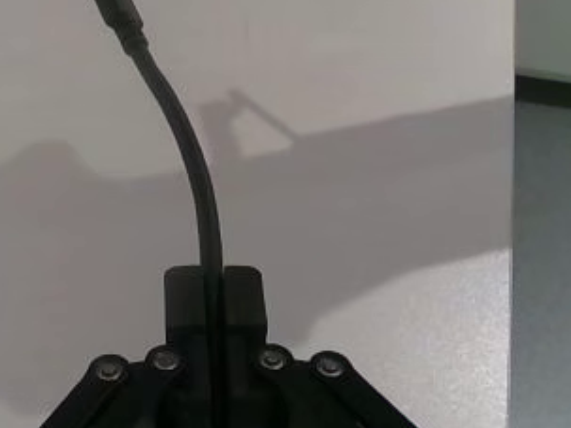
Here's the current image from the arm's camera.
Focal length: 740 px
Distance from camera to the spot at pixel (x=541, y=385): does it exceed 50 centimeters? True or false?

True.

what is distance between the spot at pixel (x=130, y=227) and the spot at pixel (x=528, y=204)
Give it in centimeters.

105.0 centimeters.

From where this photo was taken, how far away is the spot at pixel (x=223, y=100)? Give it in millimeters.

297 millimeters.

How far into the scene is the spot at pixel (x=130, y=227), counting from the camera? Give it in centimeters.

26.9 centimeters.

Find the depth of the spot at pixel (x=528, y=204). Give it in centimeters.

122.5 centimeters.

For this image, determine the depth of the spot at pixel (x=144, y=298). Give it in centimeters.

25.5 centimeters.

